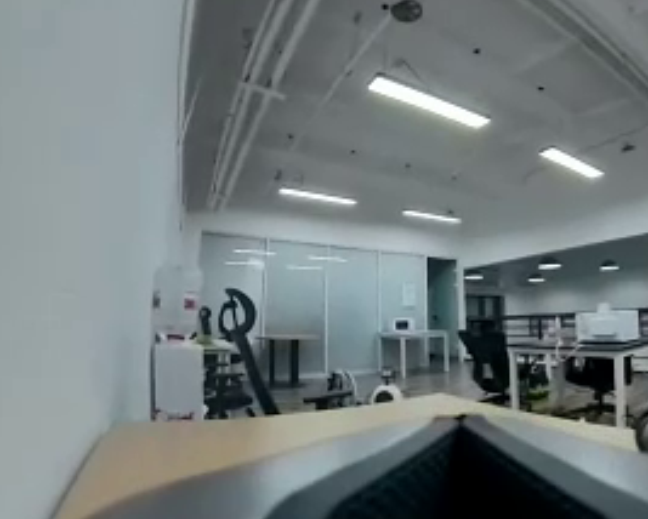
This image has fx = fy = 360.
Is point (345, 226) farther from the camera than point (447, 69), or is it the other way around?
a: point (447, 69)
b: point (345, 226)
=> b
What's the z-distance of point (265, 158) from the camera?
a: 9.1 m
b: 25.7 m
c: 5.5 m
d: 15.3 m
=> c
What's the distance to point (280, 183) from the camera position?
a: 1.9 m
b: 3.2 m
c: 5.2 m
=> c
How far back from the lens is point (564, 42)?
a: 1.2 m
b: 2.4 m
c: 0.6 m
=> b
